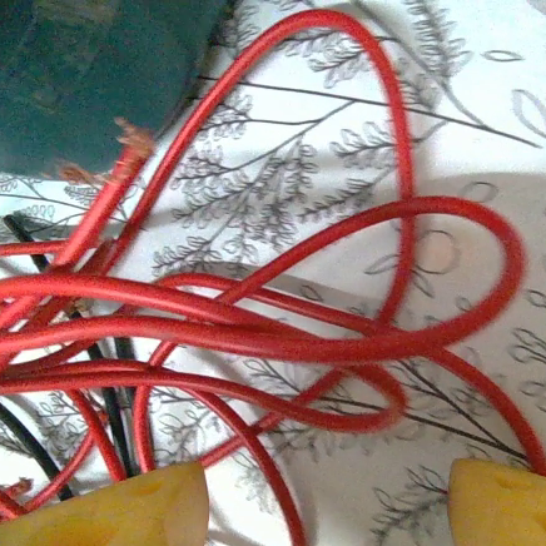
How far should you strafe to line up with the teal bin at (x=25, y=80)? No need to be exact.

5 cm to the left

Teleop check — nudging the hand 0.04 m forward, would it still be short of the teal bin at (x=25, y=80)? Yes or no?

no

